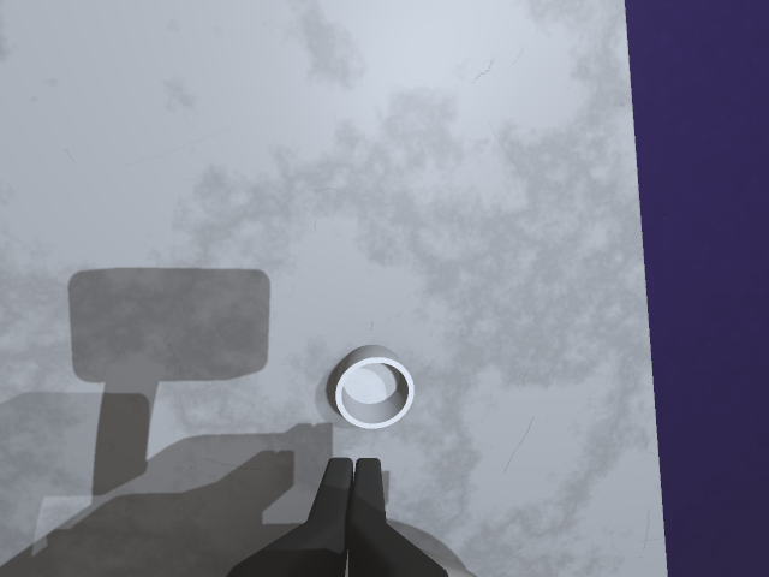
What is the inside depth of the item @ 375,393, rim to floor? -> 1.4cm
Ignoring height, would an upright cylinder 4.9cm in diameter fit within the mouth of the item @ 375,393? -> no
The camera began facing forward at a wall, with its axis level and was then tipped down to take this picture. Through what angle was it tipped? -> 73 degrees
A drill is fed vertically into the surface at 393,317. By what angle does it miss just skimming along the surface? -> 90 degrees
